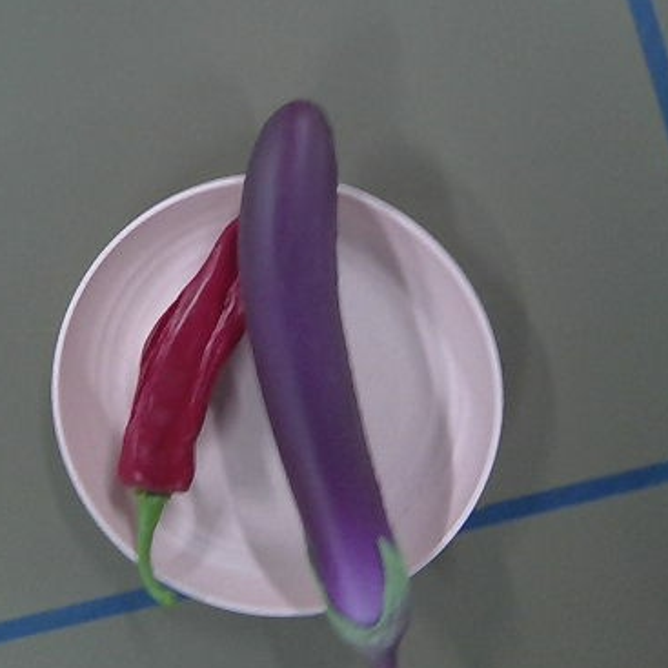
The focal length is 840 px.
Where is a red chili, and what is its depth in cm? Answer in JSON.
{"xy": [193, 335], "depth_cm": 37.6}
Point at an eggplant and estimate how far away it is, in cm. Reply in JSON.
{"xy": [288, 242], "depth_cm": 32.8}
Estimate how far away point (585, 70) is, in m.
0.39
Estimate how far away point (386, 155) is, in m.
0.40
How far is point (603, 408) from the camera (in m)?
0.39
